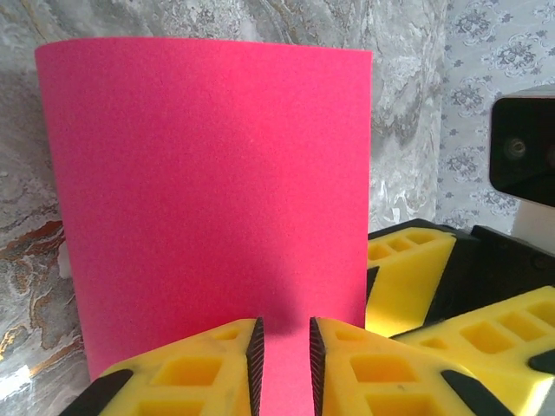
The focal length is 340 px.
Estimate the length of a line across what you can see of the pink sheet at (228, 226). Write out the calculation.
True span ≈ 8.4 cm
Edges: (64, 224), (366, 229)
Span in pixels = √((366 - 64)² + (229 - 224)²) = 302 px
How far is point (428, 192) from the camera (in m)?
0.550
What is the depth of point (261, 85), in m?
0.081
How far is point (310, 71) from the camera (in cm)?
8.4
